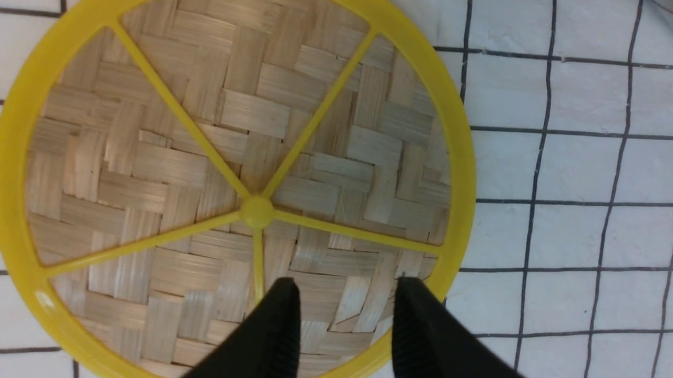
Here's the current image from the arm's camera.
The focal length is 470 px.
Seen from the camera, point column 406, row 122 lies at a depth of 8.7 in.
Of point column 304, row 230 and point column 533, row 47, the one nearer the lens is point column 304, row 230.
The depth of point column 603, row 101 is 10.2 in.
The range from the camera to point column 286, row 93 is 8.0 in.
